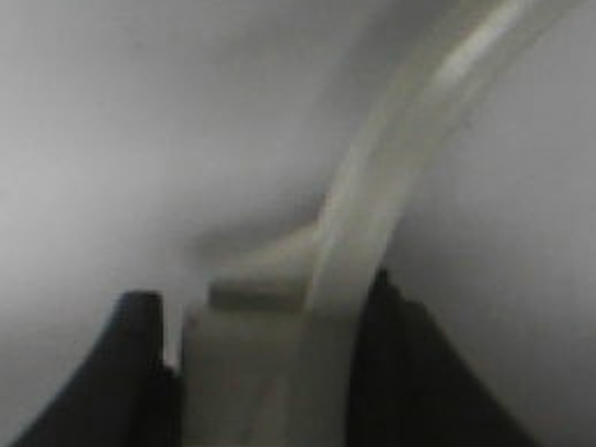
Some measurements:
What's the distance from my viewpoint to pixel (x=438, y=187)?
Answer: 141 mm or so.
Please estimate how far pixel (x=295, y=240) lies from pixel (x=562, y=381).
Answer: 43 mm or so.
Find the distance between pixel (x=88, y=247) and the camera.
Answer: Looks like 140 mm.
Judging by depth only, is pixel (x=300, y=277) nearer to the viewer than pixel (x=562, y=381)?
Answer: yep
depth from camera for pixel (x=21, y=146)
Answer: It's 137 mm away.
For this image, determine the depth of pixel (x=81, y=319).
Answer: The depth is 142 mm.
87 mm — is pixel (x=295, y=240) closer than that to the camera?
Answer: nope
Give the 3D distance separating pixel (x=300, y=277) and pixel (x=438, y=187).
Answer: Estimated: 25 mm.
